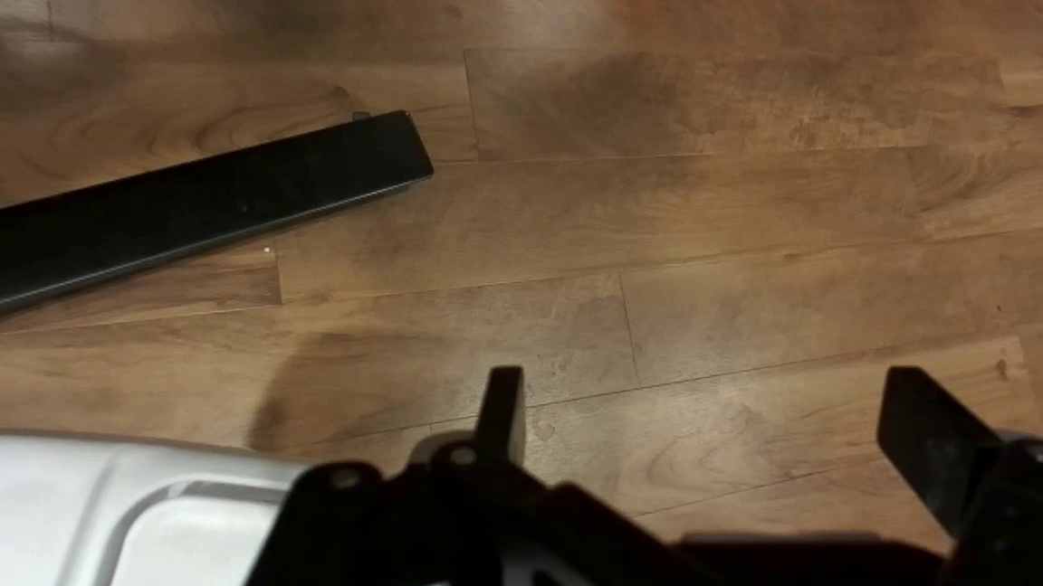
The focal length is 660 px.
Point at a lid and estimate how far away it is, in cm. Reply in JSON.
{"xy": [194, 560], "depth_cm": 15.9}
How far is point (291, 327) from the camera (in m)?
0.716
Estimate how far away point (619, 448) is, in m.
0.807
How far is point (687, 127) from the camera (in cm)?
90.9
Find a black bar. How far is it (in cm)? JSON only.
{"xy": [217, 199], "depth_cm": 63.3}
